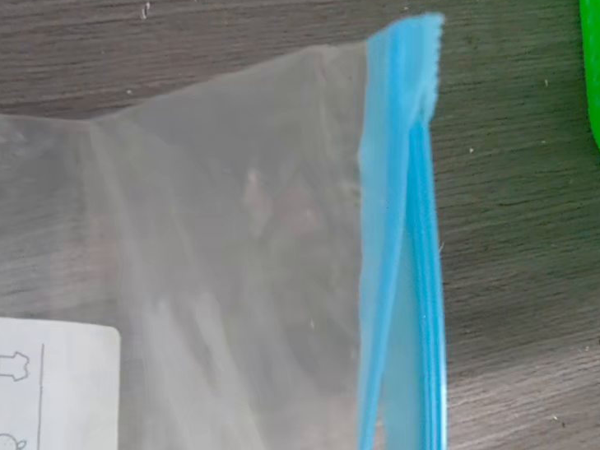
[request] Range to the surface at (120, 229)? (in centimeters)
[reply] 20.1
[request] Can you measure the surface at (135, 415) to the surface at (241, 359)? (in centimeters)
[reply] 4.1
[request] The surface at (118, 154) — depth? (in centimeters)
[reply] 20.3
